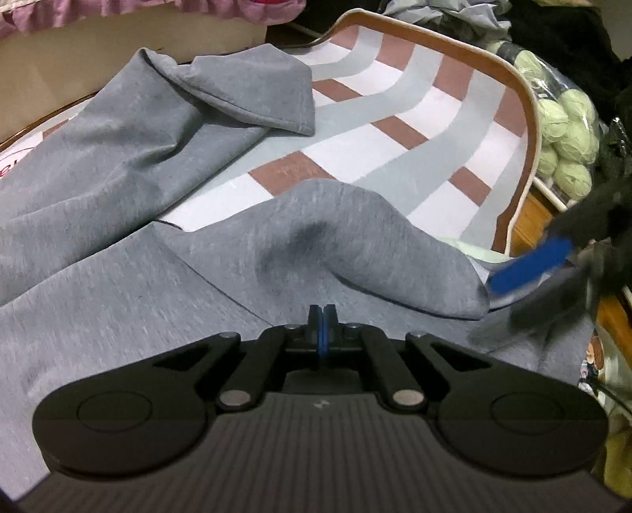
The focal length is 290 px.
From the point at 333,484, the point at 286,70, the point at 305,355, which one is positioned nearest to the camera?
the point at 333,484

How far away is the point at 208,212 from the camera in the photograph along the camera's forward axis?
23.8 cm

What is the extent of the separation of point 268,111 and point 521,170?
37.6 centimetres

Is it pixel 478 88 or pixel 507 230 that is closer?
pixel 507 230

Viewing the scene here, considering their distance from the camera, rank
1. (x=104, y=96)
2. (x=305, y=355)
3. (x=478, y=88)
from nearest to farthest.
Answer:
(x=305, y=355), (x=104, y=96), (x=478, y=88)

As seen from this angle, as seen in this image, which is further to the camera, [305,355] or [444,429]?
[305,355]

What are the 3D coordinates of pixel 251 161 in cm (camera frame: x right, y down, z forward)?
(-7.0, -9.0, 28.3)

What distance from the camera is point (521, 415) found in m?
0.046

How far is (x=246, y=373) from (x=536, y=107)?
1.638 ft

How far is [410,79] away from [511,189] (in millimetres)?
291

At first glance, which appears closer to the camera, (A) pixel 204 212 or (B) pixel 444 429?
(B) pixel 444 429

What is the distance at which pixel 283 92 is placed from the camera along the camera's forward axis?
0.975 feet

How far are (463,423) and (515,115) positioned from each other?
48.5 cm

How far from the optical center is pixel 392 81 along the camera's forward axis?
1.645 ft

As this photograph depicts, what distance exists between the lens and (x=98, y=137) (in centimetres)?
21.3

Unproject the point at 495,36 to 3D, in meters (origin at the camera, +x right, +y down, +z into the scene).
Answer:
(0.337, -0.412, 0.375)

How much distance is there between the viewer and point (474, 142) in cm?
42.0

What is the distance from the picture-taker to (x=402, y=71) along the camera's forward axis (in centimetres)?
49.2

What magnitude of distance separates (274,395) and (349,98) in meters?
0.454

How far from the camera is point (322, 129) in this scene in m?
0.343

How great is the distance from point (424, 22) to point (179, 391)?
639mm

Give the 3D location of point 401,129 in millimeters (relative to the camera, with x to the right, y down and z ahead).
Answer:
(120, -178, 398)

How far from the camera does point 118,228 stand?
0.190 metres
